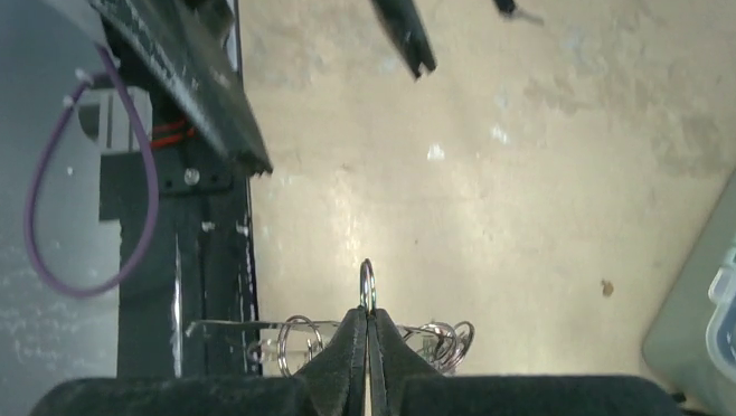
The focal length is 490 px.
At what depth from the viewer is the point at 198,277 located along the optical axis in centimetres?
41.7

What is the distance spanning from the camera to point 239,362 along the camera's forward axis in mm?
397

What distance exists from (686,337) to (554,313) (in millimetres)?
104

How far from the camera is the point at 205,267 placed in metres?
0.421

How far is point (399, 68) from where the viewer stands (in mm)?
508

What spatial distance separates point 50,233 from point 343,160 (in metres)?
0.265

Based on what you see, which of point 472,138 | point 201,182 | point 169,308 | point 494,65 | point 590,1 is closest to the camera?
point 169,308

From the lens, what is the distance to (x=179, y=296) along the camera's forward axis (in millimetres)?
410

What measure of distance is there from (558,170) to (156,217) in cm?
38.3

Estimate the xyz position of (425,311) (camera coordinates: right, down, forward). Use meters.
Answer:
(0.050, 0.090, 0.423)

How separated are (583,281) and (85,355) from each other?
431mm

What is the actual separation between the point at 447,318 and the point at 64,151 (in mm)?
379

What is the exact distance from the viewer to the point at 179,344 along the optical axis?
39.6cm

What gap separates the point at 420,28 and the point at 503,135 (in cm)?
39.4

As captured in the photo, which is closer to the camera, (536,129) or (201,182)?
(201,182)

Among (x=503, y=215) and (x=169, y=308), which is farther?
(x=503, y=215)

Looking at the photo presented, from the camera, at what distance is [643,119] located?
0.505 metres

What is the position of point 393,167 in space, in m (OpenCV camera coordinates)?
(0.024, -0.039, 0.469)

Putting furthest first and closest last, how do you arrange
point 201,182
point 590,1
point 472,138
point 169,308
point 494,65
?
1. point 590,1
2. point 494,65
3. point 472,138
4. point 201,182
5. point 169,308

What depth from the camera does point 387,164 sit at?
1.539 ft

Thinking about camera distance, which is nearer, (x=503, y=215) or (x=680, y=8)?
(x=503, y=215)

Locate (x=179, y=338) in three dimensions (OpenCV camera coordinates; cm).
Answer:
(-15.5, 10.7, 39.8)

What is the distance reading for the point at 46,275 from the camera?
403 millimetres
